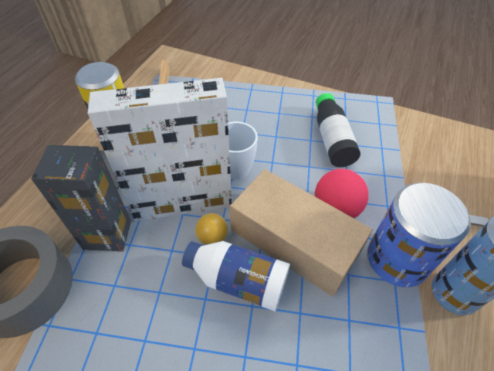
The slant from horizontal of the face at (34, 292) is 1°.
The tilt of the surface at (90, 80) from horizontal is 2°.
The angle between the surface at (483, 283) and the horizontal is 90°.
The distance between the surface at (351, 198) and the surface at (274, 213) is 3.7 in.
